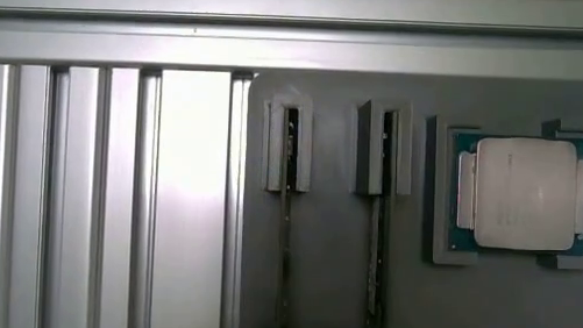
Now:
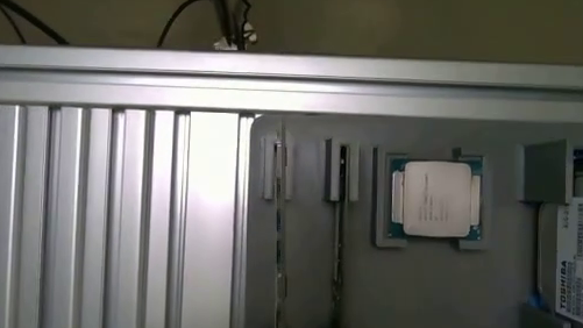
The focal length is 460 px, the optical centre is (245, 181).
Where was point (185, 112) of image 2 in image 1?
[155, 70]
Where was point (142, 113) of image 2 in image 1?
[94, 72]
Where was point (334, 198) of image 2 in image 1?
[374, 190]
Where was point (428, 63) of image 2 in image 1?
[504, 0]
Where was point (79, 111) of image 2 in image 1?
[8, 68]
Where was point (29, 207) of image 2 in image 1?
out of view
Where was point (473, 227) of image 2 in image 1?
[578, 236]
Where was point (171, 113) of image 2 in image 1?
[135, 72]
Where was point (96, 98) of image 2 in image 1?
[29, 49]
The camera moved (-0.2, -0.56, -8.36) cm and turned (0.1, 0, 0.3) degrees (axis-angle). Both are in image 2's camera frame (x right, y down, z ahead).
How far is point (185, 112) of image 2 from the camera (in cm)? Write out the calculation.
In image 1: (155, 70)
Lens distortion: small
Corrected for the turn = (155, 70) rotated by (-0.1, 0, -0.3) degrees = (154, 71)
Parallax in y = 71 - 112 = -41 px
Pixels from centre = 71 - 181 = -110 px
Depth = (focal length × move down - pixels from centre × move ahead) / parallax = (460 × (-0.56) - (-110) × (-8.36)) / (-41) = (-257.6 - 919.6) / (-41) = -1177.2 / (-41) = 28.7 cm
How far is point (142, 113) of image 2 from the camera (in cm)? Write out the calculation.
In image 1: (94, 72)
Lens distortion: small
Corrected for the turn = (94, 72) rotated by (-0.1, 0, -0.3) degrees = (93, 74)
Parallax in x = 93 - 142 = -49 px
Pixels from centre = 93 - 245 = -152 px
Depth = (focal length × move right - pixels from centre × move ahead) / parallax = (460 × (-0.2) - (-152) × (-8.36)) / (-49) = (-92 - 1270.72) / (-49) = -1362.72 / (-49) = 27.8 cm
